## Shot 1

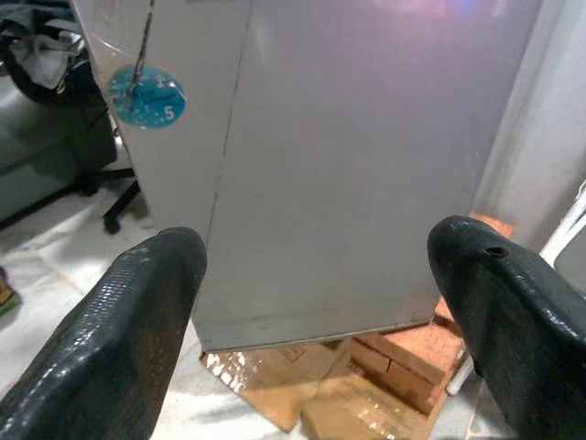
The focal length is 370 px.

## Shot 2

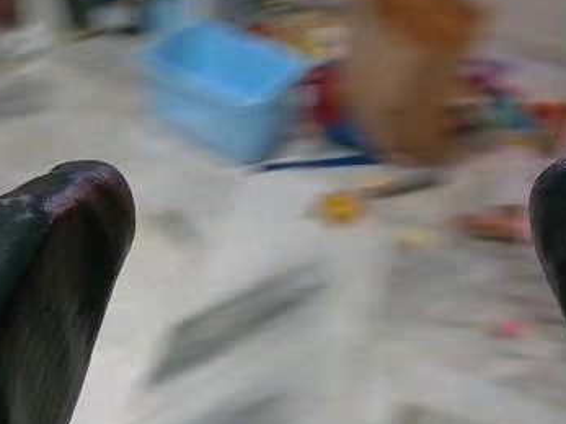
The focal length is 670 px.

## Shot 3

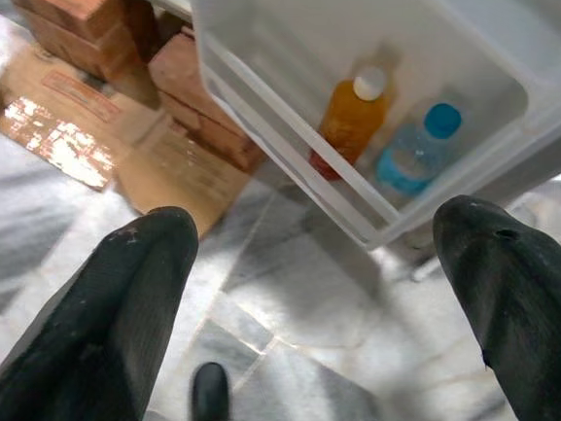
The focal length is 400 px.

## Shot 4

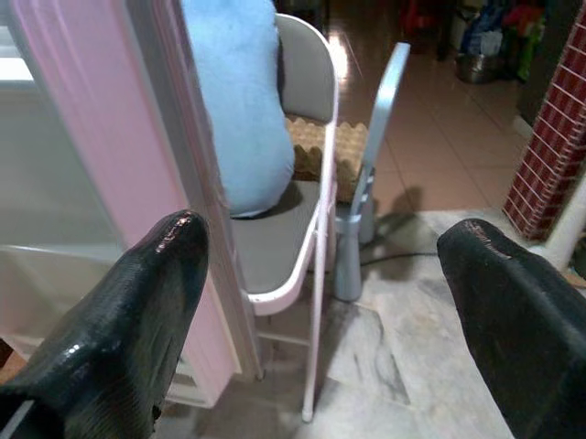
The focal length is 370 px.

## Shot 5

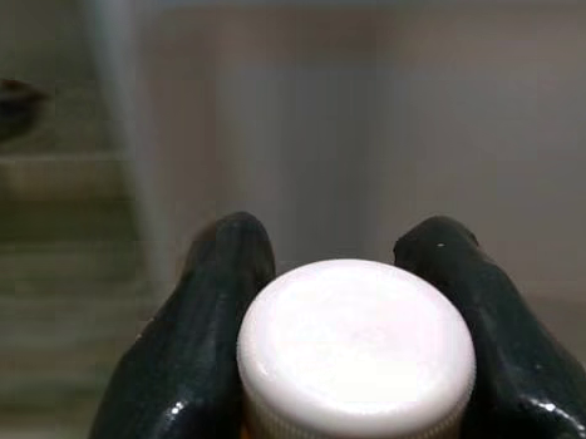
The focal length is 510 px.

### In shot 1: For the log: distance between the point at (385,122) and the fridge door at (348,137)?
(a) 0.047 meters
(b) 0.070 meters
a

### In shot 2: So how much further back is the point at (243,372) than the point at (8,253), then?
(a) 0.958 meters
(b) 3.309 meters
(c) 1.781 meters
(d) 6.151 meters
a

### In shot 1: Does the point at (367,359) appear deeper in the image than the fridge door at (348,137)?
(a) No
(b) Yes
b

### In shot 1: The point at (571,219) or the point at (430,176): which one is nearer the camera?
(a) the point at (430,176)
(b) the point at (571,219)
a

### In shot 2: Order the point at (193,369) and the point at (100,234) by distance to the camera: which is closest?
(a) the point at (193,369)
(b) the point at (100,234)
b

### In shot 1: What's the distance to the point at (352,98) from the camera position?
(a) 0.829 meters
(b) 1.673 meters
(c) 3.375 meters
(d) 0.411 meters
d

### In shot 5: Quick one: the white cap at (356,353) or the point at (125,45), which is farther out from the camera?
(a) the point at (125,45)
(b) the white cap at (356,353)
a

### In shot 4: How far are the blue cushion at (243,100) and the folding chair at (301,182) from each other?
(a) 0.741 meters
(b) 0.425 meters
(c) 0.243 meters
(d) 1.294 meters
c

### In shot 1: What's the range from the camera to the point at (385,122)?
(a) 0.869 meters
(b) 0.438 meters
b

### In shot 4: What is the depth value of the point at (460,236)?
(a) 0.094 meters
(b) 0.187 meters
a

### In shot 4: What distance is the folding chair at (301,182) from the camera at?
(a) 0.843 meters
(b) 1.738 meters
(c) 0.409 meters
a

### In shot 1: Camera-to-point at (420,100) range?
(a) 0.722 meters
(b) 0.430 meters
b

